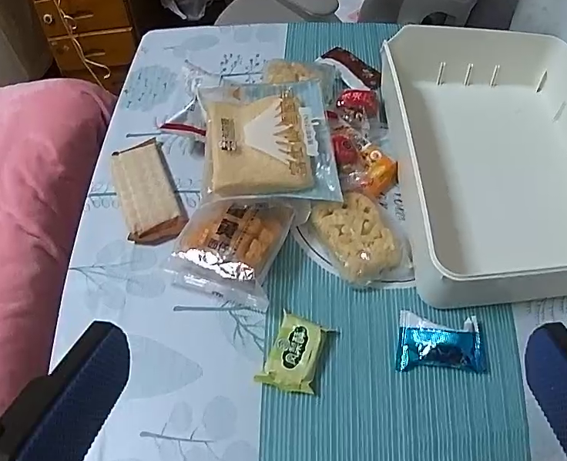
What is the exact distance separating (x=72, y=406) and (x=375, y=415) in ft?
1.068

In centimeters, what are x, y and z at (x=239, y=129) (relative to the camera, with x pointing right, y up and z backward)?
(-4.3, 9.5, -44.5)

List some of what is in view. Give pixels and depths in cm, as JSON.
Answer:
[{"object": "white bin", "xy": [526, 164], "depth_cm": 49.3}, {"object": "green snack packet", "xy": [295, 353], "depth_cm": 38.5}, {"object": "small table", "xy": [141, 411], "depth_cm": 37.8}, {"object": "blue foil packet", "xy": [441, 349], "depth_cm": 37.1}]

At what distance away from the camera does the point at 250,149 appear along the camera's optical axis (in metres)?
0.435

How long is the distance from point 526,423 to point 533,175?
279 mm

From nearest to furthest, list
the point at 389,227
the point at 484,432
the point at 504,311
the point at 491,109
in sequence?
the point at 484,432 < the point at 504,311 < the point at 389,227 < the point at 491,109

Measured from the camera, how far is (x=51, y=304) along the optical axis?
0.656 meters

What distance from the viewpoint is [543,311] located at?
40.3 cm

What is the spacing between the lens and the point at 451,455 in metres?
0.345

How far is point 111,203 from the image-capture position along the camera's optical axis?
493 millimetres

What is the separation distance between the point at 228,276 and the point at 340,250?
0.331 ft

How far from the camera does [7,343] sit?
0.565m

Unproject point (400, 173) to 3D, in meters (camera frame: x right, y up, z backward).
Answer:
(0.119, 0.057, -0.472)

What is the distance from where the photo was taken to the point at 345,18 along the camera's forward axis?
918 millimetres

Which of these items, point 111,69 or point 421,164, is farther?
point 111,69

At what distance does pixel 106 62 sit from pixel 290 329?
4.560 ft

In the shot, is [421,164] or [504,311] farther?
[421,164]

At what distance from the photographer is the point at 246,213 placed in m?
0.425
